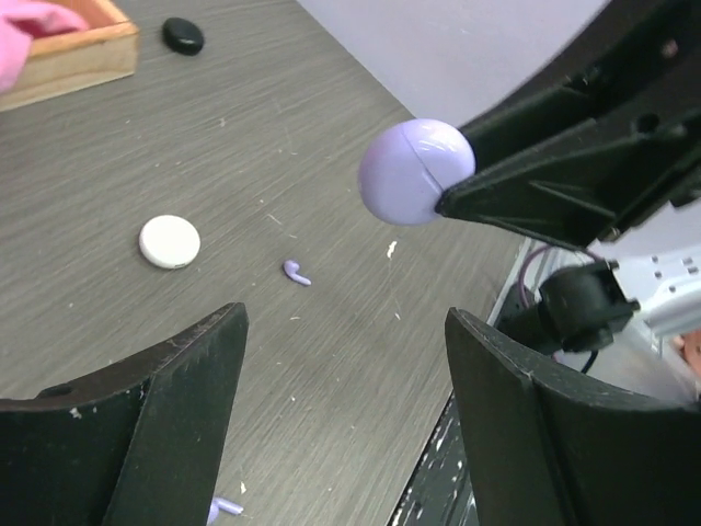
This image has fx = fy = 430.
<question>Is the lilac stemmed earbud at (x=290, y=267) on the gripper's right or left side?</question>
<answer>Left</answer>
<question>How far forward along the gripper's axis does the lilac stemmed earbud at (x=290, y=267) sit relative to the gripper's fingertips in centimetres?</question>
<answer>18.8 cm</answer>
